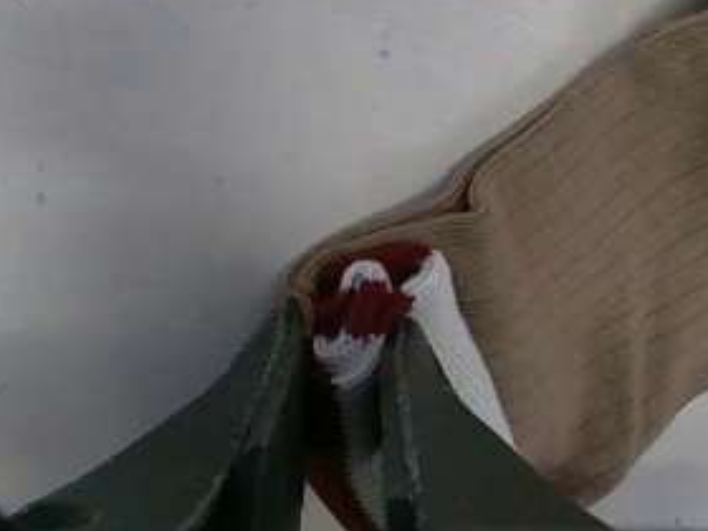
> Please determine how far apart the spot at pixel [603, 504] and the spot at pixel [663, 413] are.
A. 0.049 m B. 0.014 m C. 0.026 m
C
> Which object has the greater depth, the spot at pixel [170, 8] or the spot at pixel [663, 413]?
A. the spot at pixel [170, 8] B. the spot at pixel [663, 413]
B
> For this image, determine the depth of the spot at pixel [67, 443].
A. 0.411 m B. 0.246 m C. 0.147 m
C
